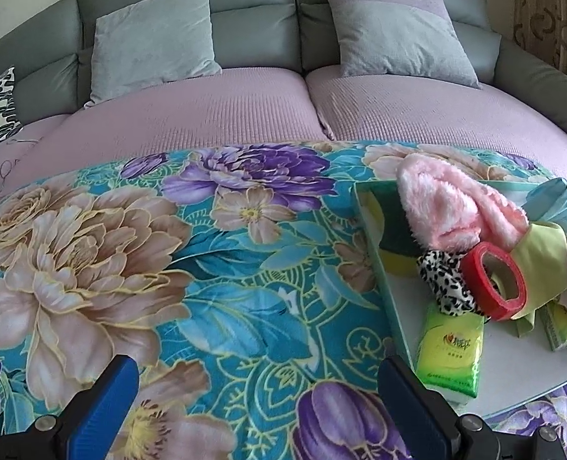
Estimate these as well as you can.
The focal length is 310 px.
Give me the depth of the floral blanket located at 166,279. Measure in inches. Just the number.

10.0

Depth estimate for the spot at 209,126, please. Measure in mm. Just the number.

497

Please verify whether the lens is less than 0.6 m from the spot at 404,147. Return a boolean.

true

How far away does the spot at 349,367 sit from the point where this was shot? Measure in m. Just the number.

0.195

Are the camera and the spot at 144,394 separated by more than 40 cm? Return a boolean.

false

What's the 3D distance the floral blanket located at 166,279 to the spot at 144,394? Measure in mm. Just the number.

103

